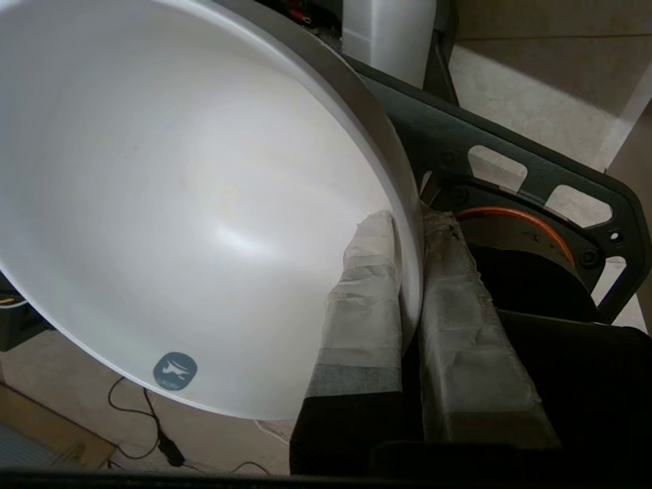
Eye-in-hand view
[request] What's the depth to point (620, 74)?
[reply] Somewhere near 21.9 in.
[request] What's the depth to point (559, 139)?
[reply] Somewhere near 25.0 in.
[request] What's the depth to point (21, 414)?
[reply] Somewhere near 62.5 in.
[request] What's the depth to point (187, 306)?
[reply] Somewhere near 7.9 in.
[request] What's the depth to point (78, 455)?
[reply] Somewhere near 60.7 in.
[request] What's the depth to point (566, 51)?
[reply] Somewhere near 22.4 in.
